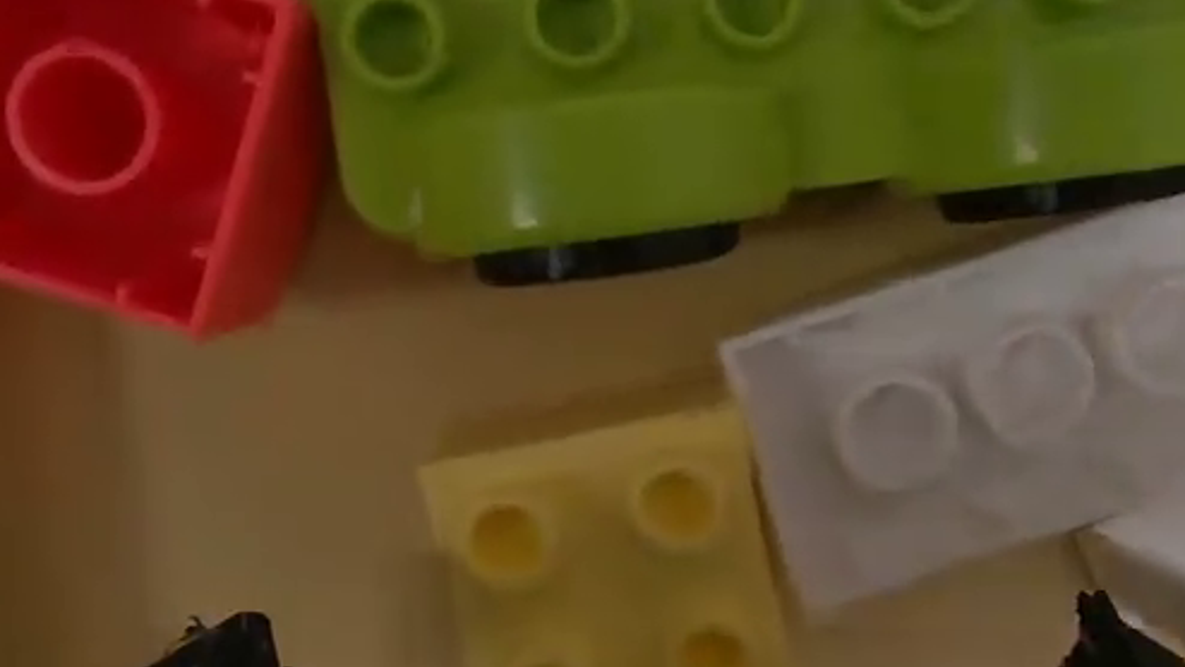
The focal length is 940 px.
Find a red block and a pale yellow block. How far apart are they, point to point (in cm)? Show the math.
Red block: pixel (101, 135), depth ~ 9.3 cm
Pale yellow block: pixel (624, 639), depth ~ 9.3 cm
Offset in the image plane ~ 7.2 cm
Depth offset = 9.3 - 9.3 = 0.0 cm
Straight-line distance = sqrt(offset in the image plane**2 + depth offset**2) = sqrt(7.2**2 + 0.0**2) = 7.2 cm
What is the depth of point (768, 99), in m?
0.087
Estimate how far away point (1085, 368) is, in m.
0.103
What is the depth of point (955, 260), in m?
0.105
